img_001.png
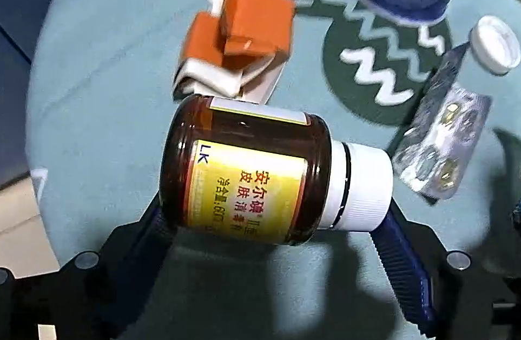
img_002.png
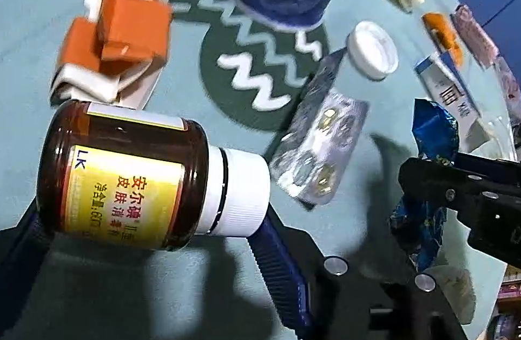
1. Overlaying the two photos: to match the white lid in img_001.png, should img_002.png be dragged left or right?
right
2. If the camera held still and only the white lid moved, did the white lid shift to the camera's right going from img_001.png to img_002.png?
no
